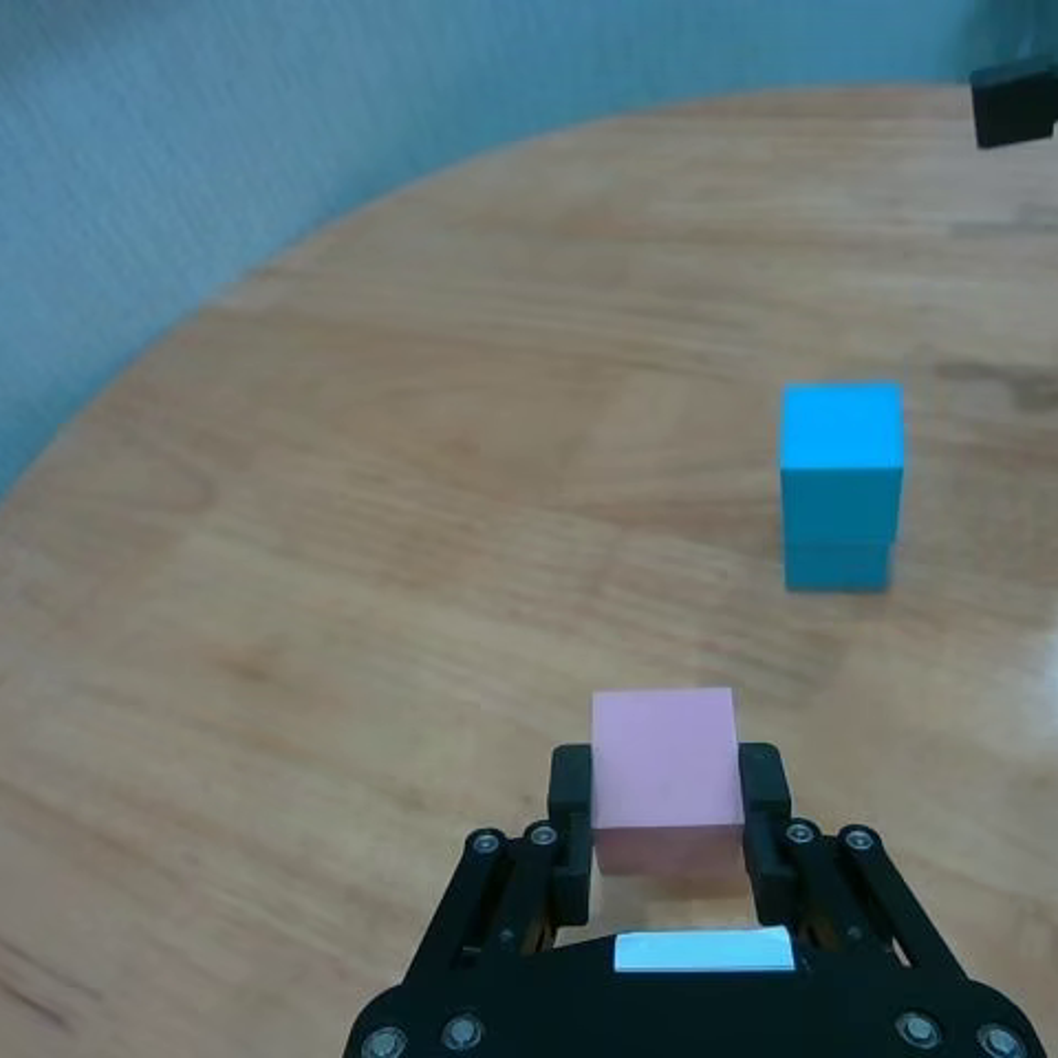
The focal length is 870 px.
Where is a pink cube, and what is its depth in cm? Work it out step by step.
Pixel: (668, 803)
Endpoints: (667, 691), (667, 873)
Apparent size = 873 - 691 = 182 px
Physical size: about 3.8 cm
Depth = focal length * physical size / apparent size = 870 * 3.8 / 182 = 18.2 cm
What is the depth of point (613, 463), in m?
0.31
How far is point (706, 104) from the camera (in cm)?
46.7
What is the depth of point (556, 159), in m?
0.46
